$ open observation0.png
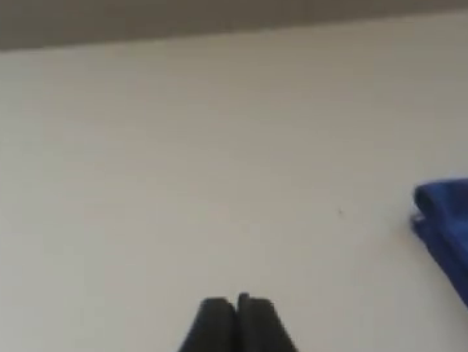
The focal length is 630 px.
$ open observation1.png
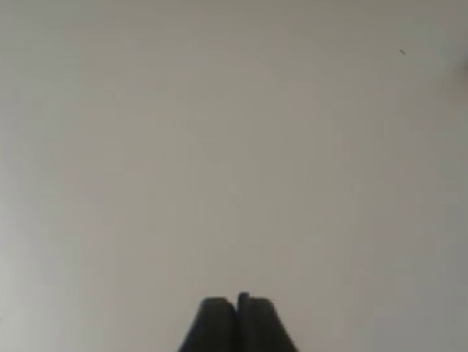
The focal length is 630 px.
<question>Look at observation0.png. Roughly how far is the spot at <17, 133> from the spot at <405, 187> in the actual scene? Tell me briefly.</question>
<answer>Around 30.9 centimetres, point to point.</answer>
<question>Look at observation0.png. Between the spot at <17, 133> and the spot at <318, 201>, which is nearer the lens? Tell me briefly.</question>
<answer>It's the spot at <318, 201>.</answer>
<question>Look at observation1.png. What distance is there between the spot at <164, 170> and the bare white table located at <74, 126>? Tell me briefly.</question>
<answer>It comes to 6.9 centimetres.</answer>
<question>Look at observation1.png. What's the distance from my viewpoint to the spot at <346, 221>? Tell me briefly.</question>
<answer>28.6 centimetres.</answer>
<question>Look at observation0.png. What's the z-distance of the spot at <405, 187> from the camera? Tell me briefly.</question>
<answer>Roughly 44.1 centimetres from the viewpoint.</answer>
